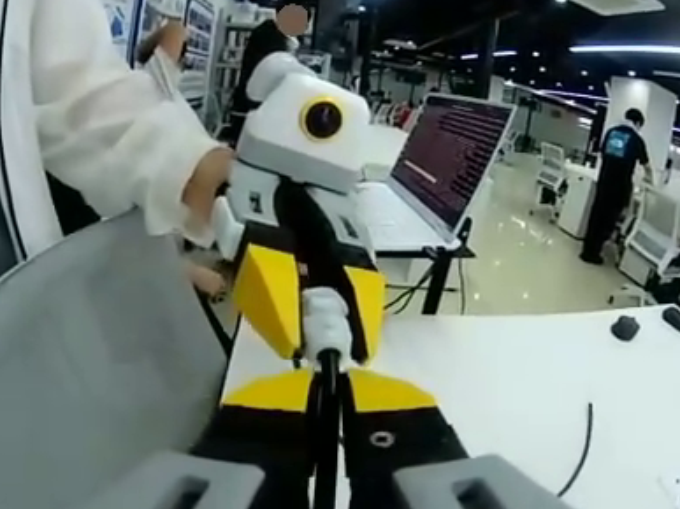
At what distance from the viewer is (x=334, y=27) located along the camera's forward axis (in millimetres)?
1254

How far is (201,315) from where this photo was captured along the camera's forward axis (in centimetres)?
45.5

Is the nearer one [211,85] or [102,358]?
[102,358]

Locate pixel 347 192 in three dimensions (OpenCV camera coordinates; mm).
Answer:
(5, -40, 238)

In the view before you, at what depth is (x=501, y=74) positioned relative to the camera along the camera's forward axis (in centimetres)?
501.5

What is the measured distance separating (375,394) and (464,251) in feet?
1.816

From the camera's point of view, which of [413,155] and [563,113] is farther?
[563,113]

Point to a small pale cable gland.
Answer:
(324, 320)

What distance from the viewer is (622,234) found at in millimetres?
2881

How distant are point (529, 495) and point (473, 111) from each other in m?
0.658

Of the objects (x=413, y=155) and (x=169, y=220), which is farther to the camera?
(x=413, y=155)

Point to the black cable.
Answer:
(324,451)

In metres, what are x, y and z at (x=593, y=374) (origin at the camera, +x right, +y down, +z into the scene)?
(0.445, 0.230, 0.523)

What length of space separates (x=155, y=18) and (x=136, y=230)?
2.461 meters

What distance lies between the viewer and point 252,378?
464mm

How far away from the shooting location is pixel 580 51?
4092 mm

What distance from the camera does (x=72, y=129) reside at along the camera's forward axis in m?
0.272

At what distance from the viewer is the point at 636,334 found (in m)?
0.637

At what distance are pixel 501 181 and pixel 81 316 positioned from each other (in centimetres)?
562.5
